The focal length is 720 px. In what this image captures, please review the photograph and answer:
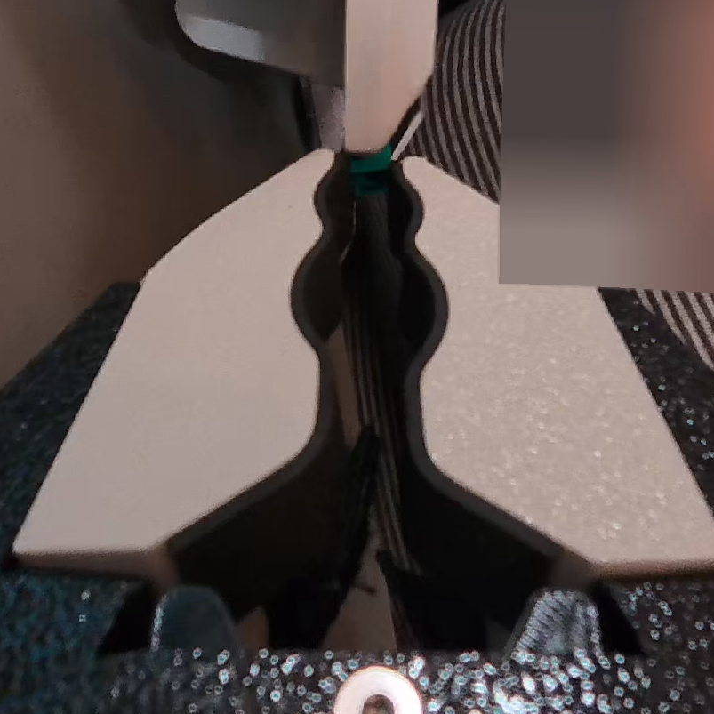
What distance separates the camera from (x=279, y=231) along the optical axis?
0.103 meters

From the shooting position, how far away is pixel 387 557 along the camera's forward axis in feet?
0.631

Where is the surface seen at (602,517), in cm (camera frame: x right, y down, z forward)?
(2.3, 1.4, 7.1)

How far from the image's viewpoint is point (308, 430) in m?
0.077

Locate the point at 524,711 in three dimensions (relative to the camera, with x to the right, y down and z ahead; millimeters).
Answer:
(12, 23, 56)

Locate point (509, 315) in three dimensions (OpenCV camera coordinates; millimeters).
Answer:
(19, -6, 91)

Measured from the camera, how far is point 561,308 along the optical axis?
0.091 metres

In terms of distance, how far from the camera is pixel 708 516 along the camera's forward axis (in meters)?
0.071

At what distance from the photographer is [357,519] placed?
0.611 ft

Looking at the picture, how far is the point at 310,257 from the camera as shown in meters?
0.099

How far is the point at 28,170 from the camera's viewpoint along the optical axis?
5.23 inches

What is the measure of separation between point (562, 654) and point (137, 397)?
4.9cm

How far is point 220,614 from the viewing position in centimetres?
6.4
